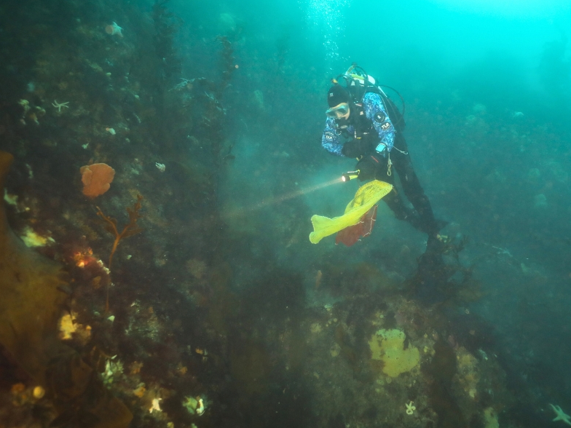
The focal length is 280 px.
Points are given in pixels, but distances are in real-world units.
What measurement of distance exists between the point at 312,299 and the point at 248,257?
181 cm

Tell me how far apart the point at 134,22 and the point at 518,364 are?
549 inches

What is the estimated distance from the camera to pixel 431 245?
6.38 metres

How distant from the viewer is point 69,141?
4.65 meters

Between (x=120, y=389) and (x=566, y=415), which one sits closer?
(x=120, y=389)

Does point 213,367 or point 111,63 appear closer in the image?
point 213,367

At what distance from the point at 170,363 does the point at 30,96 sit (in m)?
4.76

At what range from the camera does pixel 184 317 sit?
414cm

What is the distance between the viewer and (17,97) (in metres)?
4.41

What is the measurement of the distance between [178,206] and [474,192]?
12.4 meters

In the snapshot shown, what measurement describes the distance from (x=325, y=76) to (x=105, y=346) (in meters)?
18.9

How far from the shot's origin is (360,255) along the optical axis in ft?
26.6

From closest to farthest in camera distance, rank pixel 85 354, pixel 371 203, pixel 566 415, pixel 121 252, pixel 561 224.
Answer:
pixel 85 354 < pixel 121 252 < pixel 371 203 < pixel 566 415 < pixel 561 224

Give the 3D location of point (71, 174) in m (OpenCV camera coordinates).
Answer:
(-3.11, -0.57, 4.18)

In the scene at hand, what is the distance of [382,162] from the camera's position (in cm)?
534

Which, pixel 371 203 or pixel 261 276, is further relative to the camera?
pixel 261 276

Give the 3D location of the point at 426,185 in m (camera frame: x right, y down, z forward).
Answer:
(6.39, -1.25, 12.25)

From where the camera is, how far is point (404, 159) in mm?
6304

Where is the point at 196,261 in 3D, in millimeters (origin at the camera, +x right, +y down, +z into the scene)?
(-1612, 882, 5095)

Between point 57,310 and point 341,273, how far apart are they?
5089 mm

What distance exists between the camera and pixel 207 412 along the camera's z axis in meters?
3.52

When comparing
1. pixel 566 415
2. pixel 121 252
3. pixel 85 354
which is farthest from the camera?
pixel 566 415

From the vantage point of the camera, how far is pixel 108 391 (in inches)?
110
